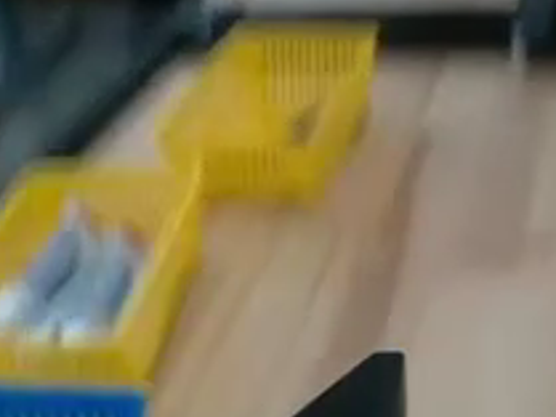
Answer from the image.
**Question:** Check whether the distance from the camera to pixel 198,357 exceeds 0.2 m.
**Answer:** yes

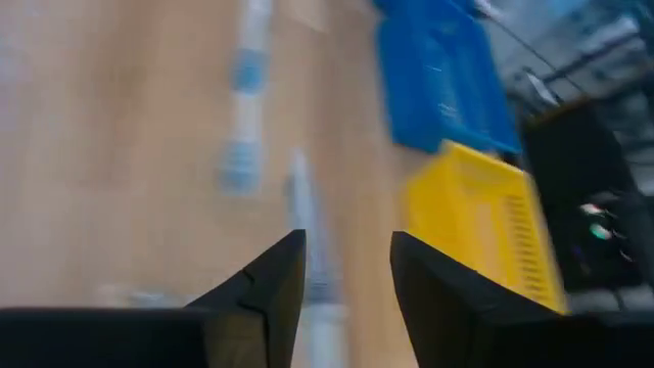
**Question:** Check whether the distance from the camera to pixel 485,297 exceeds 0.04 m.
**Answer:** yes

